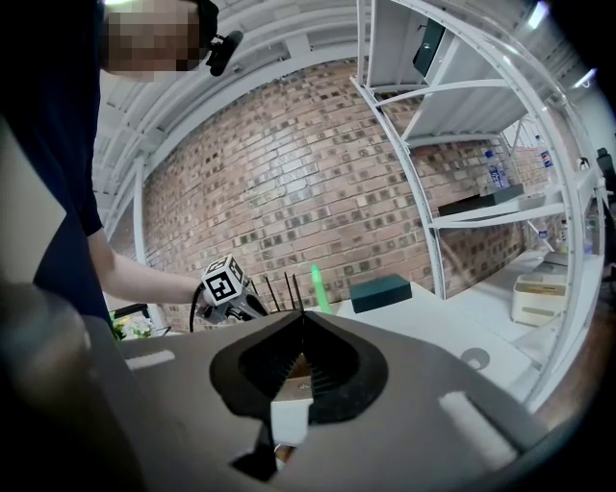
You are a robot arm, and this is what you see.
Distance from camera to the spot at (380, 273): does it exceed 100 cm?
No
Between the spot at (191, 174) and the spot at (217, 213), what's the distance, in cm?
Straight line: 46.8 cm.
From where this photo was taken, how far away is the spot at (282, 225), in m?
Close to 0.738 m.
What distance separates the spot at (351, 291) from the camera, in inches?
It's roughly 23.4 in from the lens.
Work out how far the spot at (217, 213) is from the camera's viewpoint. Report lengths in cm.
Its depth is about 82.4 cm.
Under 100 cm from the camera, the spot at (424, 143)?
Yes
